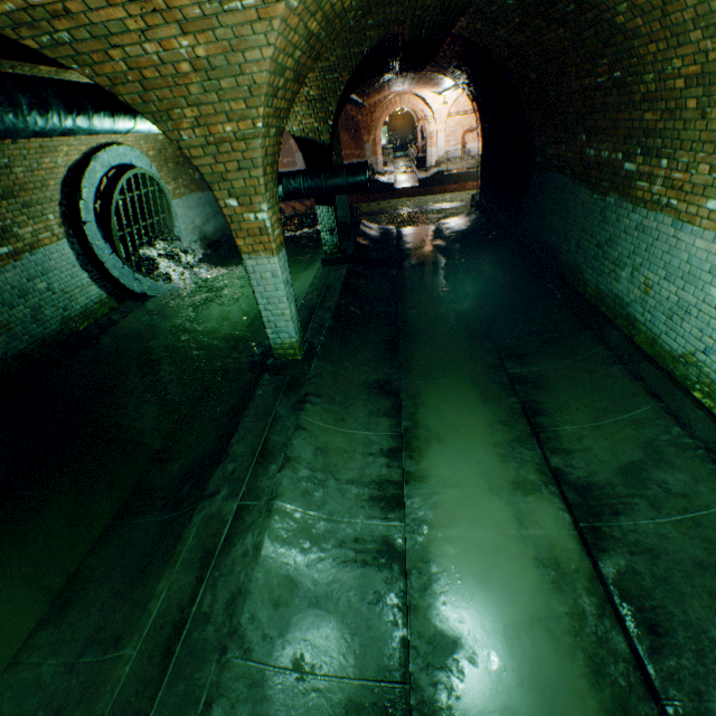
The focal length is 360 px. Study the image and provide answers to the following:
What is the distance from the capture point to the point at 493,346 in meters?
6.29

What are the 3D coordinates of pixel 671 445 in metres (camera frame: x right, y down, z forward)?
(3.25, 0.91, 3.70)

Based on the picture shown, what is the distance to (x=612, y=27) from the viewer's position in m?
3.89

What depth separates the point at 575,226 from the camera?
20.1 ft

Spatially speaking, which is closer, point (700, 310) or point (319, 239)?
point (700, 310)

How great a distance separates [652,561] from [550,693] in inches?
55.1

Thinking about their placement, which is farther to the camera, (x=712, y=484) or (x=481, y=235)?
(x=481, y=235)

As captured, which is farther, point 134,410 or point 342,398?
point 134,410

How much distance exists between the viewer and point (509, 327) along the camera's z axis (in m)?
6.55

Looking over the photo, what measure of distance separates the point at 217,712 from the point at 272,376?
378cm

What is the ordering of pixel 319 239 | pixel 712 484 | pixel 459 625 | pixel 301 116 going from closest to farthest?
1. pixel 459 625
2. pixel 712 484
3. pixel 301 116
4. pixel 319 239

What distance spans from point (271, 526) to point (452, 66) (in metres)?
12.4

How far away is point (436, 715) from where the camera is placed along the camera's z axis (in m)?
2.53

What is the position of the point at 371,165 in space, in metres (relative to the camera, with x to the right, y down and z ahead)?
(1.00, -13.86, 25.70)

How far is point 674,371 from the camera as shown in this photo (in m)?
4.08

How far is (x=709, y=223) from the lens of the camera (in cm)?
347

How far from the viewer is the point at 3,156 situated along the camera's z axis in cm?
575

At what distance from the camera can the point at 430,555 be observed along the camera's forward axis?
3.46 meters

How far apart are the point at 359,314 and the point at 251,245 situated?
336 cm

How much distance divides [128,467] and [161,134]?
29.5 feet

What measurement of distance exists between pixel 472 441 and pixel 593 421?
1.45 metres

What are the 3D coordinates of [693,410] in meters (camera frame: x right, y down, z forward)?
(3.47, 0.54, 3.70)

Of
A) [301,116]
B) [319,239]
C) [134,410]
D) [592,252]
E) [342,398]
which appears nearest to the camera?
[342,398]
